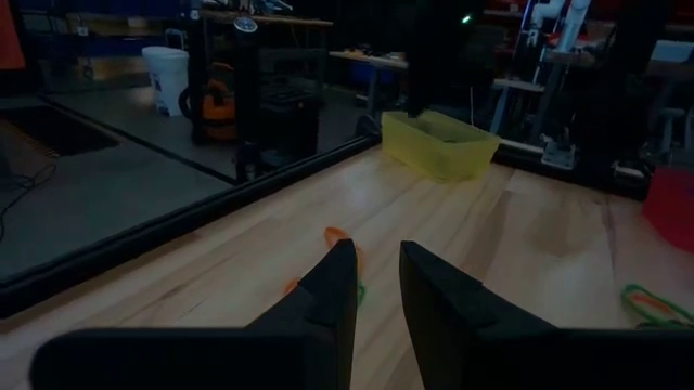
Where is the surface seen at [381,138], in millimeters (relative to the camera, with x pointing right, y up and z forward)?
(61, 116, 678)

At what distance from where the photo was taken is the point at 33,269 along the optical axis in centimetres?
27.6

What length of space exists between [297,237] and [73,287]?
0.644 feet

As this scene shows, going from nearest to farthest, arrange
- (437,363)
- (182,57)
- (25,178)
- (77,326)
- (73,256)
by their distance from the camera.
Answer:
(437,363)
(77,326)
(73,256)
(25,178)
(182,57)

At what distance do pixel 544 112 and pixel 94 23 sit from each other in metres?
4.32

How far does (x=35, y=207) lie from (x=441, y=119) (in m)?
2.19

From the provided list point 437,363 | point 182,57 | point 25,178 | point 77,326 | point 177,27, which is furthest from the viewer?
point 177,27

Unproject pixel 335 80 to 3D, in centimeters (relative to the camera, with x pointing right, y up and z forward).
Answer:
(-14.8, 126.3, 376.6)

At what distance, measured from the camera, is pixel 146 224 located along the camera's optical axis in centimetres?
34.1

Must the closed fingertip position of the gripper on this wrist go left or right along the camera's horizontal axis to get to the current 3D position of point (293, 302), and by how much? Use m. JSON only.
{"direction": "left", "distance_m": 0.021}

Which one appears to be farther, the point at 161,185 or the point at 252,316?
the point at 161,185

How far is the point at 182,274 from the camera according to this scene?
1.016 ft

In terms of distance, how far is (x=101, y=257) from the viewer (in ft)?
0.99

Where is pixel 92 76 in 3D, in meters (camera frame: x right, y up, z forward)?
(-2.775, 1.320, 3.756)

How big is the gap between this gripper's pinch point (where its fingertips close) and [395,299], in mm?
210

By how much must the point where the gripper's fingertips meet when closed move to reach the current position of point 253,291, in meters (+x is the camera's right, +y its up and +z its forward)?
(-0.092, -0.061, 0.189)

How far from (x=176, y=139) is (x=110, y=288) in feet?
9.80

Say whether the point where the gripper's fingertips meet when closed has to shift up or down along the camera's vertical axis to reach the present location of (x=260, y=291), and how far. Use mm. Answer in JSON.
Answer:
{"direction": "down", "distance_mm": 61}

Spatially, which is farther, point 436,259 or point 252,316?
point 252,316

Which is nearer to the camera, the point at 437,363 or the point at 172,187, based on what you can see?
the point at 437,363

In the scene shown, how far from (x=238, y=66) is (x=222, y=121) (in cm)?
102.6

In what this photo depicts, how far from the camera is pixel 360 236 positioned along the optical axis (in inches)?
15.33

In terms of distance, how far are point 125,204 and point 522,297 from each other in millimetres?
2159

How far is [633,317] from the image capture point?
1.020 ft

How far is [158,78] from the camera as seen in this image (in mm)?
3280

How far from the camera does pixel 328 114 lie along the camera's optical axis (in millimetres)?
3738

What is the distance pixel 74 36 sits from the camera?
139.21 inches
